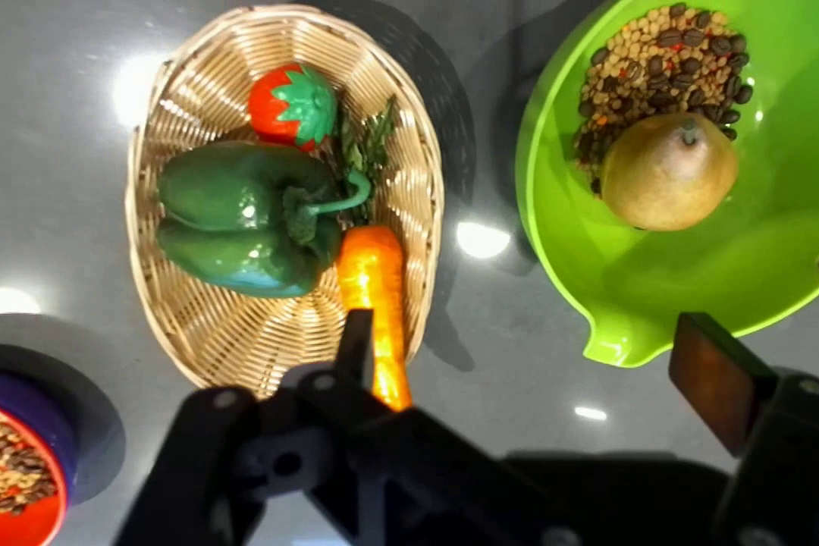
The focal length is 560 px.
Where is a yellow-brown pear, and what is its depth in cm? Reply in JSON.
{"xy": [669, 178], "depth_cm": 26.6}
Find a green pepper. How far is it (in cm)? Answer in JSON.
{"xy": [242, 221], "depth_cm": 25.2}
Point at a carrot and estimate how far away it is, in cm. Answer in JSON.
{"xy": [378, 288], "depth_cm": 29.8}
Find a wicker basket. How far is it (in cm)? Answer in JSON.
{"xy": [137, 198], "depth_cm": 27.4}
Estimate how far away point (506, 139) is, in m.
0.34
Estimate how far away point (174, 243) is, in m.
0.27
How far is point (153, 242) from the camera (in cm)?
28.9
